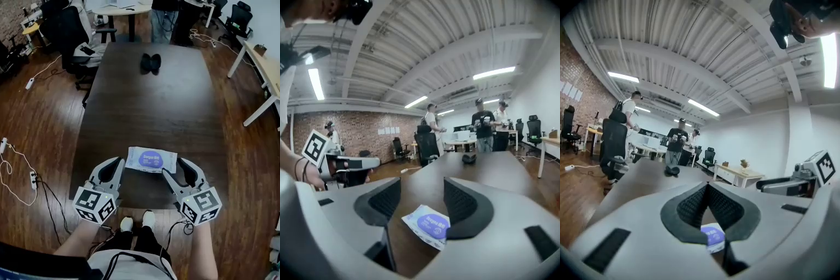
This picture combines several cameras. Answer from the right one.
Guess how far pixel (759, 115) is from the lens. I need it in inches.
~89.5 inches
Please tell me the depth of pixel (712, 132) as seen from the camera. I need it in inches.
~175.3 inches
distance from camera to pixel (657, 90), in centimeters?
~279.9 centimeters
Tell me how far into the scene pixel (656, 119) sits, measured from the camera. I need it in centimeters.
~498.3 centimeters
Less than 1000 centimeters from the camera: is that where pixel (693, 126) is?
yes
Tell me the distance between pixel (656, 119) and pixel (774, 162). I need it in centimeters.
~614.7 centimeters
